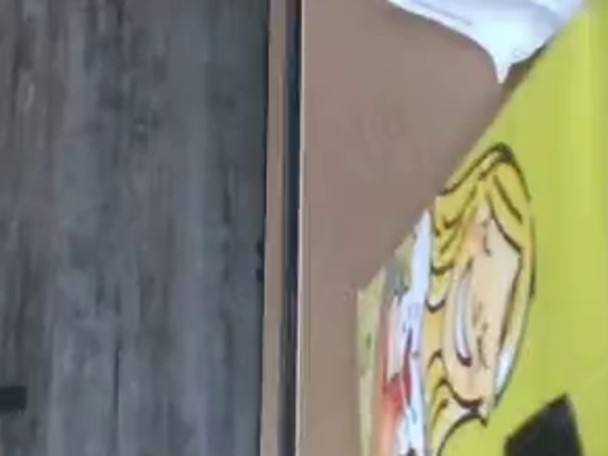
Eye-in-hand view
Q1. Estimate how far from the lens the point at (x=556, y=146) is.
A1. approx. 0.133 meters

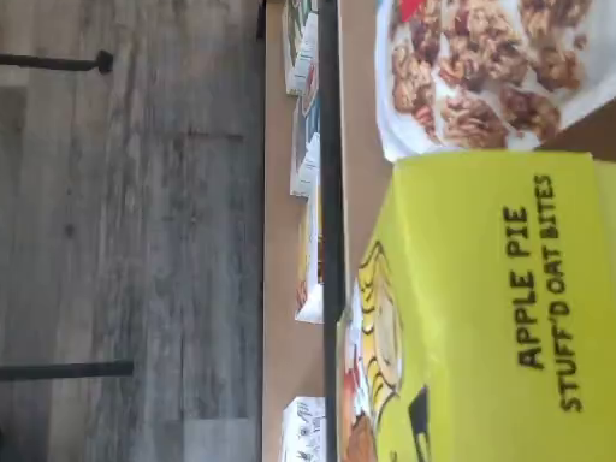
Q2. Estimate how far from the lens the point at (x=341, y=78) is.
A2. approx. 0.339 meters

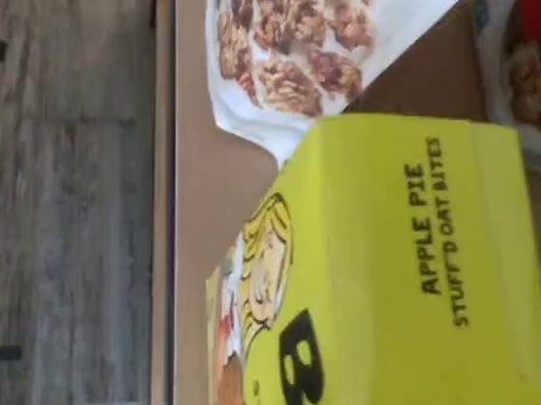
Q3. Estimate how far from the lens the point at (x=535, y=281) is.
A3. approx. 0.148 meters

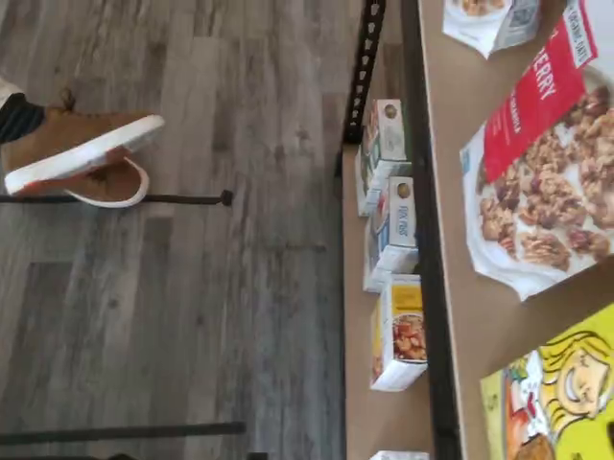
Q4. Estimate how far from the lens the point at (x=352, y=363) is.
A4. approx. 1.007 meters

